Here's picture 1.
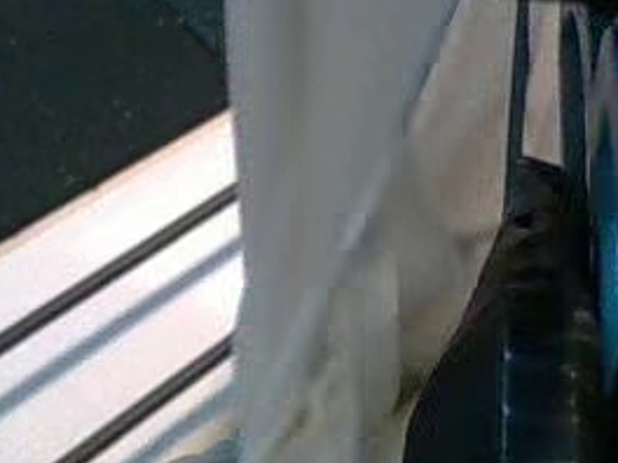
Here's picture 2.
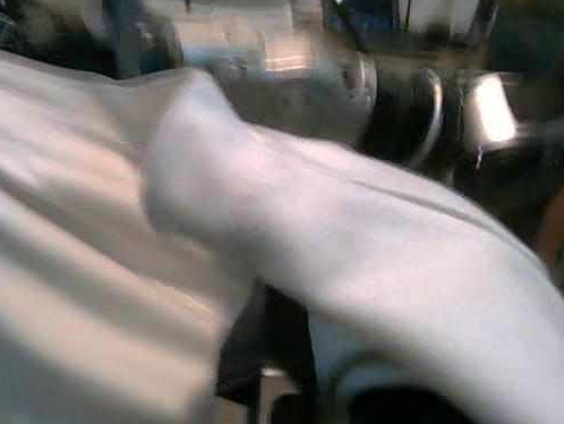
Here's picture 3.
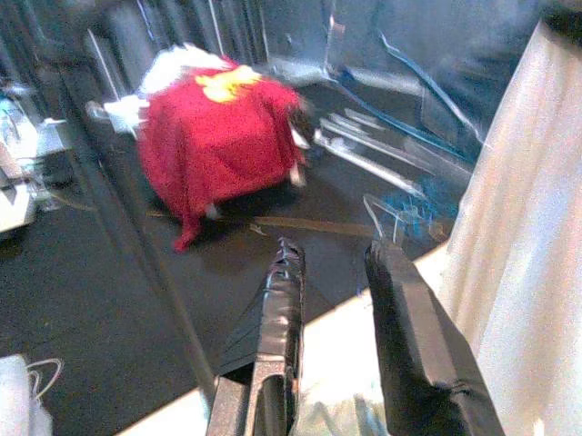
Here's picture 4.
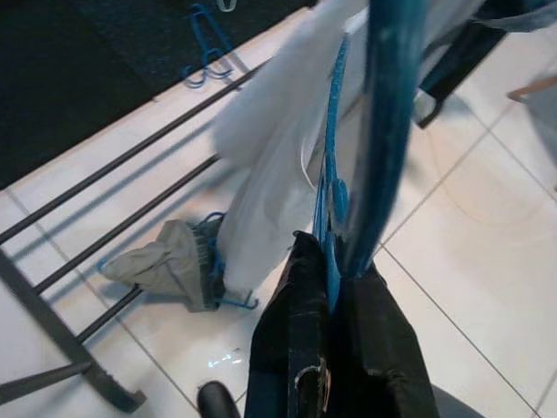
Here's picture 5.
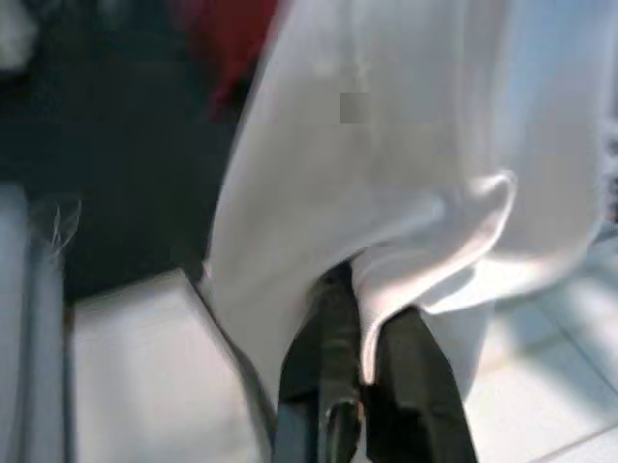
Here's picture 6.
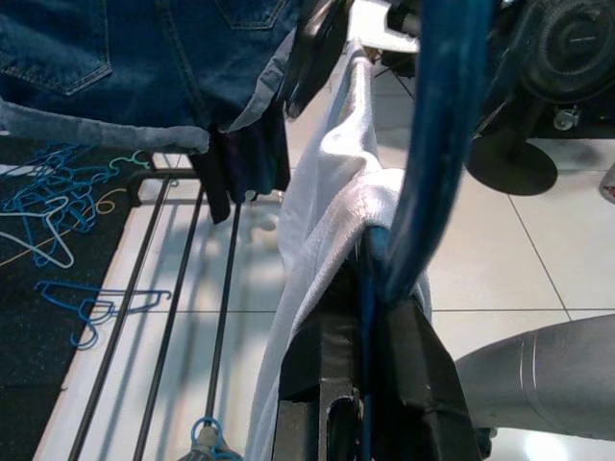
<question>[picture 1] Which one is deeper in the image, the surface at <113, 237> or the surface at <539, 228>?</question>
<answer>the surface at <113, 237></answer>
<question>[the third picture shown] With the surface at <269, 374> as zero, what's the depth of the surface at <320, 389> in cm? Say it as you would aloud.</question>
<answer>eighty-nine centimetres</answer>
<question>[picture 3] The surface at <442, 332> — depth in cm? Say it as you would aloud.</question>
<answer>seven centimetres</answer>
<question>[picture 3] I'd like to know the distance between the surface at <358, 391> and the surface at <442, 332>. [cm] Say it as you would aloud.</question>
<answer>one hundred centimetres</answer>
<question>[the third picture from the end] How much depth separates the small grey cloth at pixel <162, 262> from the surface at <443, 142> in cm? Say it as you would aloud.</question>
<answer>forty-five centimetres</answer>
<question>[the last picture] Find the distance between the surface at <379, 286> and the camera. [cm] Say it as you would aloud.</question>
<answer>seven centimetres</answer>
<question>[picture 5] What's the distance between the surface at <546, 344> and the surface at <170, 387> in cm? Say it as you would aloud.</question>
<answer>eighty-two centimetres</answer>
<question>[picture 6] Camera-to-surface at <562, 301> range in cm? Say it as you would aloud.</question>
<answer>one hundred five centimetres</answer>
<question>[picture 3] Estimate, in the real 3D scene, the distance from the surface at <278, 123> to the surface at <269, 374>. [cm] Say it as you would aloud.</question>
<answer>one hundred forty-eight centimetres</answer>
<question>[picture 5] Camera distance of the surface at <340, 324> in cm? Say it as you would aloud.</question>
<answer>seven centimetres</answer>
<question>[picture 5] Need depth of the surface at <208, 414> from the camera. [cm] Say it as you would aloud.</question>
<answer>eighty-one centimetres</answer>
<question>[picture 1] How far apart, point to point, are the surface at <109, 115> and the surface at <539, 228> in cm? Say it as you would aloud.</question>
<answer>ninety-four centimetres</answer>
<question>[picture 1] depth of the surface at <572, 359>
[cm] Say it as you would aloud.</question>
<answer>seven centimetres</answer>
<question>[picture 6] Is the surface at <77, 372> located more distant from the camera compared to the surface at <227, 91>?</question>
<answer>yes</answer>
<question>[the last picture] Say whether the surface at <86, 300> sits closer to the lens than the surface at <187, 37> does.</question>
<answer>no</answer>
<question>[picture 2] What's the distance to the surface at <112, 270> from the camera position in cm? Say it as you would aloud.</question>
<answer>ten centimetres</answer>
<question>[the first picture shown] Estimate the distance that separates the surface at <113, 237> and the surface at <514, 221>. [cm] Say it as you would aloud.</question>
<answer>eighty-eight centimetres</answer>
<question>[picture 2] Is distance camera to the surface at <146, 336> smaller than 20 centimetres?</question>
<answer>yes</answer>
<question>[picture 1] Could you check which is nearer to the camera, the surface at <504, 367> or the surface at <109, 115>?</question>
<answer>the surface at <504, 367></answer>
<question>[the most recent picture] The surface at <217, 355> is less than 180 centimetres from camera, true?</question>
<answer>yes</answer>
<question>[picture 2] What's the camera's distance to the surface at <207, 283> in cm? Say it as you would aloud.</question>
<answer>ten centimetres</answer>
